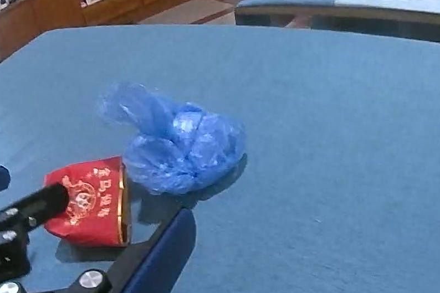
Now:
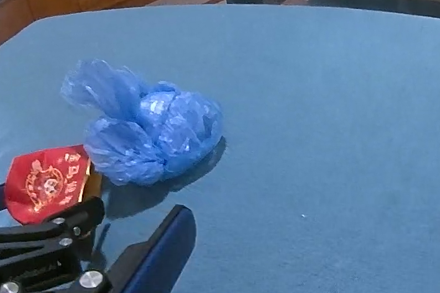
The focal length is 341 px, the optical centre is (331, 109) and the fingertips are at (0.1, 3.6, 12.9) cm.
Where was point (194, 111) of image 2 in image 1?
[221, 130]
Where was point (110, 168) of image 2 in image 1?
[147, 180]
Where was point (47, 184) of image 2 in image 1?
[79, 197]
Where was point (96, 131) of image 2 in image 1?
[133, 147]
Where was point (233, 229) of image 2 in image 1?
[254, 231]
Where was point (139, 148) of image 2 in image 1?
[172, 162]
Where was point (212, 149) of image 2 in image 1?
[236, 163]
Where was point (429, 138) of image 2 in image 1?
[427, 154]
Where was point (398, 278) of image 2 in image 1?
[398, 271]
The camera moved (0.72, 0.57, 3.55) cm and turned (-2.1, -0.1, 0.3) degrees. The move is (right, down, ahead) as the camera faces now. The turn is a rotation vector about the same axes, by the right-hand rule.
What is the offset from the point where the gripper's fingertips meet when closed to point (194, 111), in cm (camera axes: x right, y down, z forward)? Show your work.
Same point in image 1: (221, 130)
Lens distortion: too large to triangulate
Depth ≈ 21.6 cm
Right of the camera ≈ -9.2 cm
Down from the camera ≈ 0.1 cm
From the fingertips = (right, down, depth) - fingertips = (-9.2, 0.1, 21.6) - (0.1, 3.6, 12.9) = (-9.3, -3.5, 8.7) cm
Is that point where the fingertips would close? no
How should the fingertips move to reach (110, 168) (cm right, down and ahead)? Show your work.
Same point in image 1: (147, 180)
Lens distortion: too large to triangulate
Depth ≈ 17.9 cm
Right of the camera ≈ -14.0 cm
Down from the camera ≈ 3.7 cm
From the fingertips = (right, down, depth) - fingertips = (-14.0, 3.7, 17.9) - (0.1, 3.6, 12.9) = (-14.1, 0.1, 5.0) cm
Is that point where the fingertips would close? no
